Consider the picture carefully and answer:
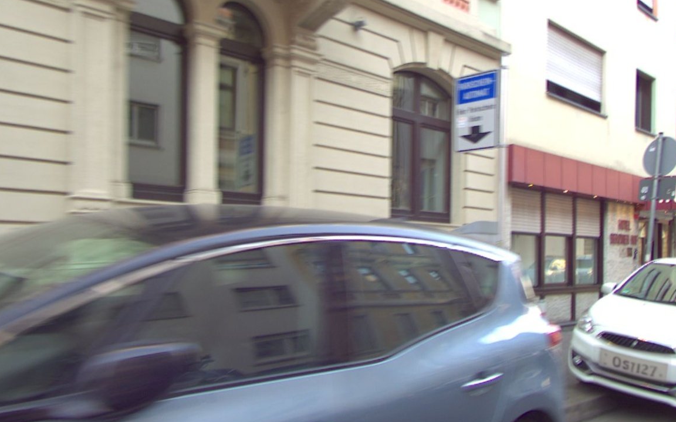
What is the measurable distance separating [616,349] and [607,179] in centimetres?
666

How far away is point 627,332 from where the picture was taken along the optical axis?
18.8 feet

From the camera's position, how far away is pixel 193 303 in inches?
116

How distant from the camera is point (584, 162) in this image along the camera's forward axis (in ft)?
36.1

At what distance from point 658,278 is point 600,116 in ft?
17.6

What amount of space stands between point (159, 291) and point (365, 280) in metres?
1.43

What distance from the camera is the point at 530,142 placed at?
403 inches

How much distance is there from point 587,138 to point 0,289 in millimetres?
11770

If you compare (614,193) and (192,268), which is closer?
(192,268)

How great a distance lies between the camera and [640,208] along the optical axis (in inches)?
521

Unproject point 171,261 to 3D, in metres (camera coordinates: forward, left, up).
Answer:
(1.73, 0.50, -0.15)

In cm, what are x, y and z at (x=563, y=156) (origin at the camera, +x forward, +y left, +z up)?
(1041, -392, 90)

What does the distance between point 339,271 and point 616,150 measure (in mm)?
12140

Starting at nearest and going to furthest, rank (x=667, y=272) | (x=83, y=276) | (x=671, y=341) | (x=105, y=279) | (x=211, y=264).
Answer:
1. (x=83, y=276)
2. (x=105, y=279)
3. (x=211, y=264)
4. (x=671, y=341)
5. (x=667, y=272)

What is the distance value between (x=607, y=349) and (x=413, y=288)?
4212 millimetres

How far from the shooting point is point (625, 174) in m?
12.1

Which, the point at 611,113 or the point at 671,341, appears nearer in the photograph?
the point at 671,341

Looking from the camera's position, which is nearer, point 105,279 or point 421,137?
point 105,279

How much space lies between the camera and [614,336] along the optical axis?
19.3ft

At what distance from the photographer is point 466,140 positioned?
5.95 meters

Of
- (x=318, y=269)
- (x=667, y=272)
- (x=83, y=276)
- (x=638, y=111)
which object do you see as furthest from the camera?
(x=638, y=111)

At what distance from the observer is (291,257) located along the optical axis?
211cm

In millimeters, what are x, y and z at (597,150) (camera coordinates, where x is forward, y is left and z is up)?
(11905, -5155, 1143)
